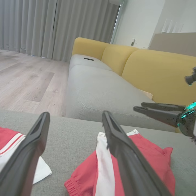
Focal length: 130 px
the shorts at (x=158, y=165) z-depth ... 271 mm
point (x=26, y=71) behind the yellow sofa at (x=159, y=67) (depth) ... 875 mm
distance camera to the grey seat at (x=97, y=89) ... 824 mm
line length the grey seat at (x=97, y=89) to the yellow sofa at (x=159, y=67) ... 561 mm
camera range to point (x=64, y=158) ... 267 mm
